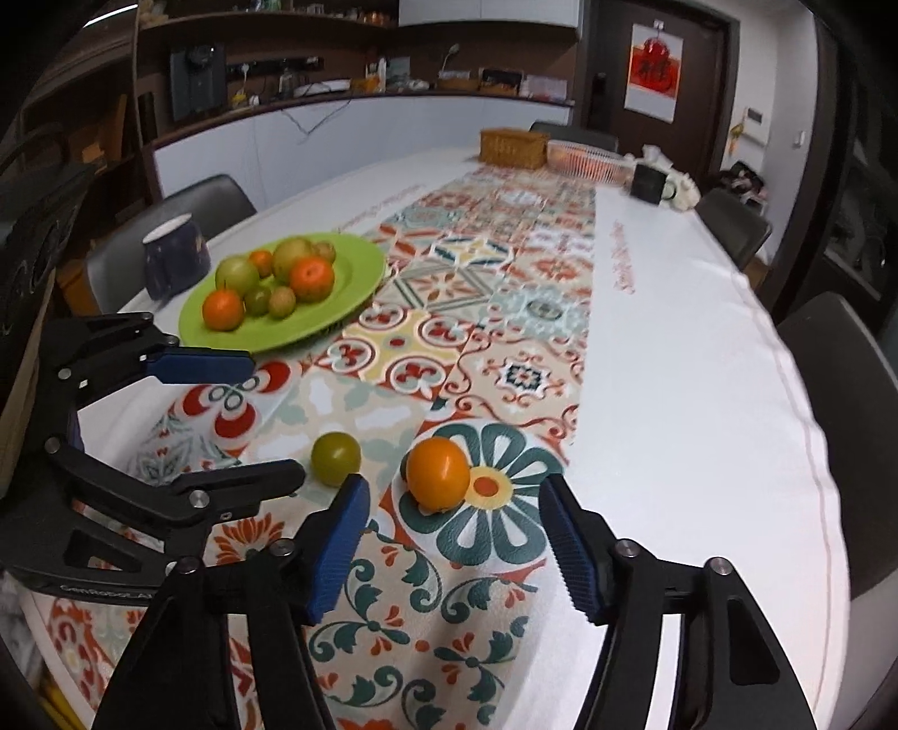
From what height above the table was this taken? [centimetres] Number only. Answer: 17.3
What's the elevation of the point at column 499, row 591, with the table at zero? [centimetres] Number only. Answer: 0.0
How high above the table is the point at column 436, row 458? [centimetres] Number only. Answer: 3.0
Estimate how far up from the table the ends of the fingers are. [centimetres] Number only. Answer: 5.3
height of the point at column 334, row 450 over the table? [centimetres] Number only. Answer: 2.4
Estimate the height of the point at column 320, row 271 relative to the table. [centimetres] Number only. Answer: 3.5
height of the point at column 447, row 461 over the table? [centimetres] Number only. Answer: 2.9
